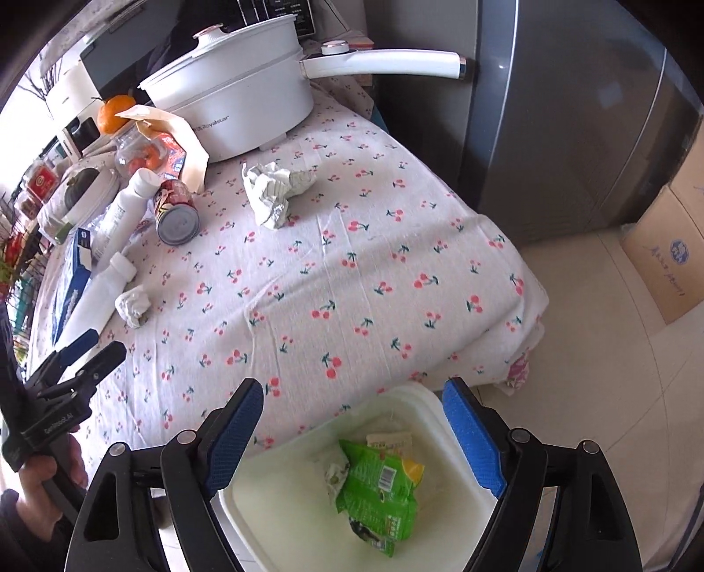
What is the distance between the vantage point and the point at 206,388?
7.23 inches

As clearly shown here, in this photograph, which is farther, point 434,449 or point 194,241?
point 434,449

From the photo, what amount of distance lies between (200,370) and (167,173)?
33.3 centimetres

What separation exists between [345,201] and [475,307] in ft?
0.493

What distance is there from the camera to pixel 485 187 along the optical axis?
33.8cm

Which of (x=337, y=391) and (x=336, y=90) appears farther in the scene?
(x=336, y=90)

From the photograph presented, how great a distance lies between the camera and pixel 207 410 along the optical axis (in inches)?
6.88

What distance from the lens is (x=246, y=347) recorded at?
0.635ft

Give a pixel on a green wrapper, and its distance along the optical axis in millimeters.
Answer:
[379, 484], 311 millimeters

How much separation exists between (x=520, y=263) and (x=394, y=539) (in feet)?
1.180

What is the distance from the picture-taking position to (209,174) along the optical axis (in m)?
0.304

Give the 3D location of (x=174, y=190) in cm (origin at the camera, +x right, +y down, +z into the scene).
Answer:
(-20.1, -13.4, 23.3)

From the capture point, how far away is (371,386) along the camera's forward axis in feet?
0.564

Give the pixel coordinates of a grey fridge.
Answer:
(572, 110)

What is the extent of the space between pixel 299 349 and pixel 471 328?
0.399 ft

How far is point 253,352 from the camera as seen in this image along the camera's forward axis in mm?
191

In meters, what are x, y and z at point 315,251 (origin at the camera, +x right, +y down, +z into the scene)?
(-0.031, -0.048, 0.219)

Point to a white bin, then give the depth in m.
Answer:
(264, 519), 0.209 m

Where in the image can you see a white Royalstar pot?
(238, 101)

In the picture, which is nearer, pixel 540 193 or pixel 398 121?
pixel 540 193

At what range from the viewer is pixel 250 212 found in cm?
25.6
